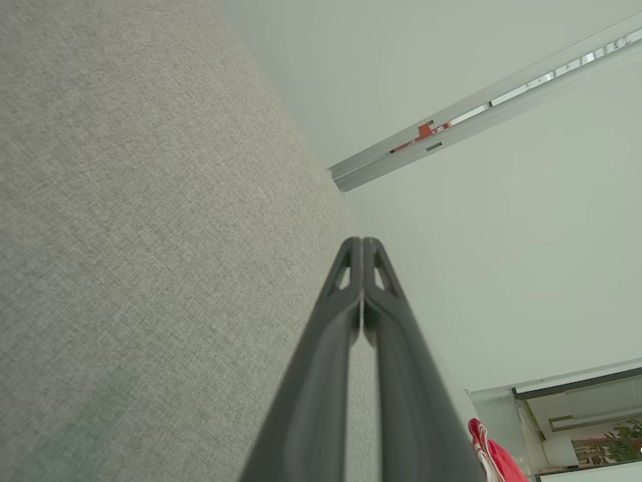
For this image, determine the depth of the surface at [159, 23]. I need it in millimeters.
256 millimetres
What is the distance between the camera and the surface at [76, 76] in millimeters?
183 millimetres
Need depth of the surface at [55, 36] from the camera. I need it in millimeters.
180 millimetres
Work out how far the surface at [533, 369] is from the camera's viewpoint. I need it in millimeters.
1062 millimetres
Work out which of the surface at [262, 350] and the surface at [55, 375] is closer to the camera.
the surface at [55, 375]
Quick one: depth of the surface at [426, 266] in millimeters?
896 millimetres
